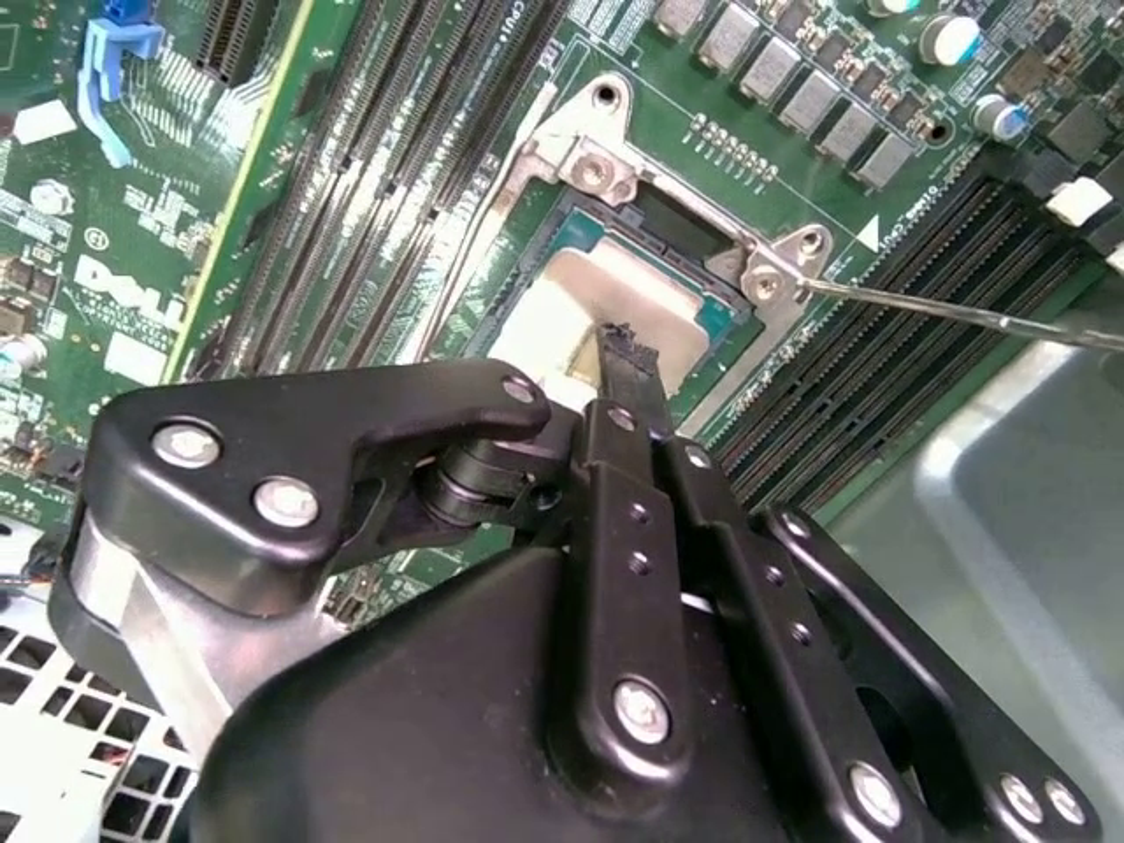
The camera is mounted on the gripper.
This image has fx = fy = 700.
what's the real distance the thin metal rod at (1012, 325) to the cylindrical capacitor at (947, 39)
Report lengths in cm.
Roughly 5.9 cm
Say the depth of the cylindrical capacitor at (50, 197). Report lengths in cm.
Roughly 15.2 cm
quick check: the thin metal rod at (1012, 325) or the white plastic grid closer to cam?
The thin metal rod
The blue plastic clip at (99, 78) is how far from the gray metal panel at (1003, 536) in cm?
Roughly 21.2 cm
